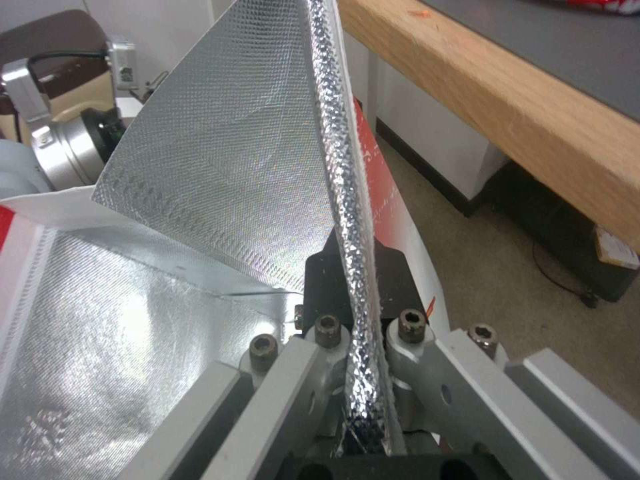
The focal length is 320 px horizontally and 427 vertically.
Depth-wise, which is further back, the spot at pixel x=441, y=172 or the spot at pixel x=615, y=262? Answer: the spot at pixel x=441, y=172
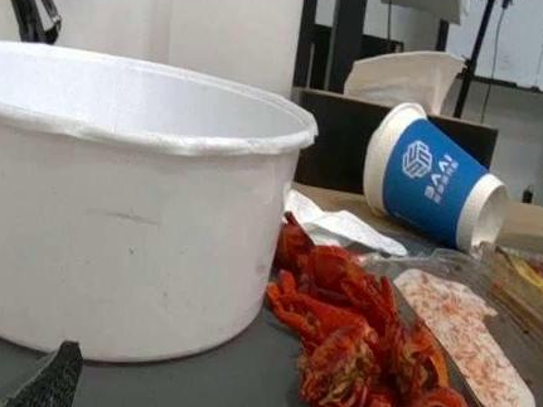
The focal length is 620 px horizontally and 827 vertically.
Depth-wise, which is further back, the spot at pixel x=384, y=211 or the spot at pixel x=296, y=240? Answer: the spot at pixel x=384, y=211
